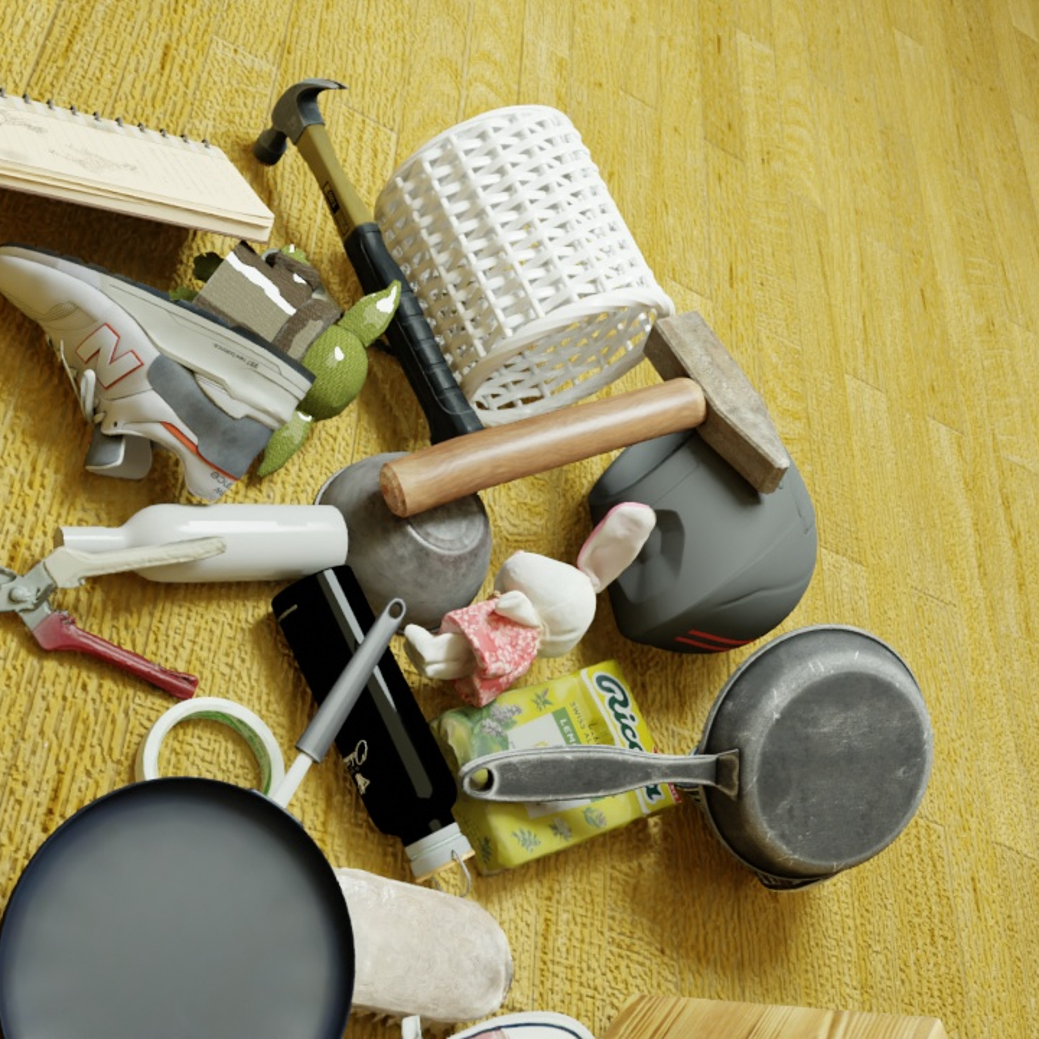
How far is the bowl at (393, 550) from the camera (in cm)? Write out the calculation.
Edges: (349, 465), (438, 626)
True size across the view ≈ 13.6 cm
Size in the image = sqrt((438 - 349)^2 + (626 - 465)^2) = 184 px
Focal length ≈ 1320 px
Distance from the camera = focal length * true size / size in the image = 1320 * 13.6 / 184 = 97.6 cm
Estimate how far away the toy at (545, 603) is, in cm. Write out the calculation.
Edges: (424, 676), (656, 519)
True size across the view ≈ 20.1 cm
Size in the image = sqrt((656 - 424)^2 + (676 - 519)^2) = 280 px
Distance from the camera = focal length * true size / size in the image = 1320 * 20.1 / 280 = 94.8 cm
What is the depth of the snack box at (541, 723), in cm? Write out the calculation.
Edges: (453, 806), (650, 732)
True size across the view ≈ 15.2 cm
Size in the image = sqrt((650 - 453)^2 + (806 - 732)^2) = 210 px
Distance from the camera = focal length * true size / size in the image = 1320 * 15.2 / 210 = 95.5 cm
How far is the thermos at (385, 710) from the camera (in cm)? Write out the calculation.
Edges: (305, 576), (462, 897)
True size across the view ≈ 23.8 cm
Size in the image = sqrt((462 - 305)^2 + (897 - 576)^2) = 357 px
Distance from the camera = focal length * true size / size in the image = 1320 * 23.8 / 357 = 88.0 cm
